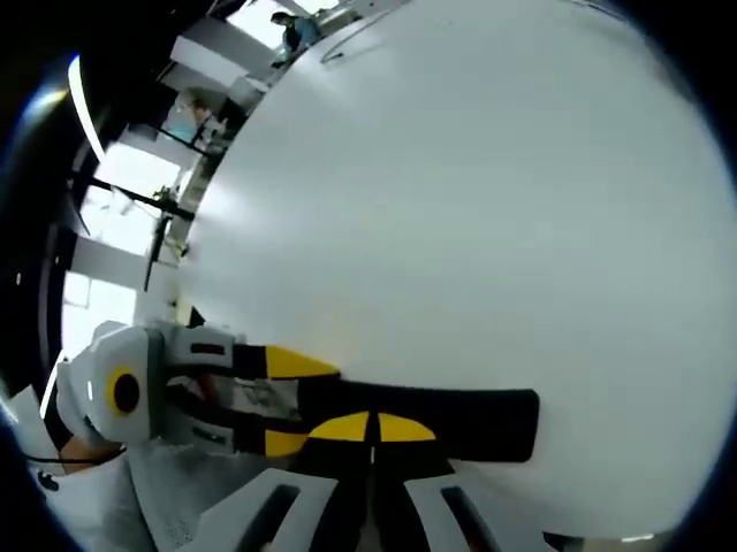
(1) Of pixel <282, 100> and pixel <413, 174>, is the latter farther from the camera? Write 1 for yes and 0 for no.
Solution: 0
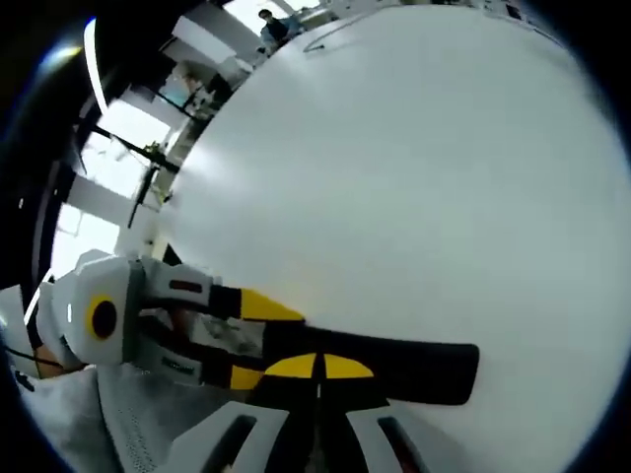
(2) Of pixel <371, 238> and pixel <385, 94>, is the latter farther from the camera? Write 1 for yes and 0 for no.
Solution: 1
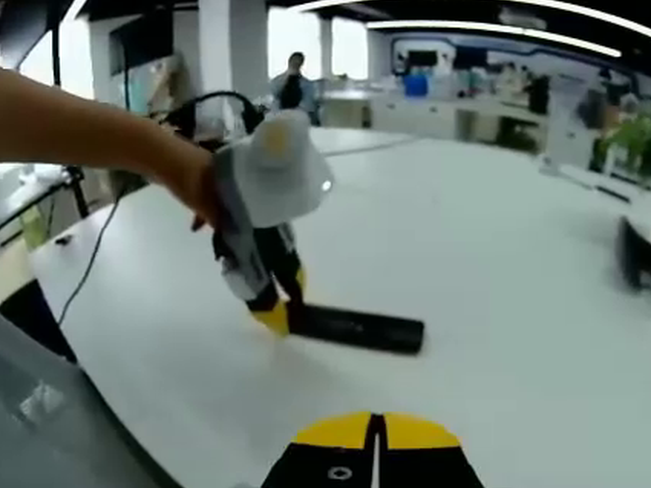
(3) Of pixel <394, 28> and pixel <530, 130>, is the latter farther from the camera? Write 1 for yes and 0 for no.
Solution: 0
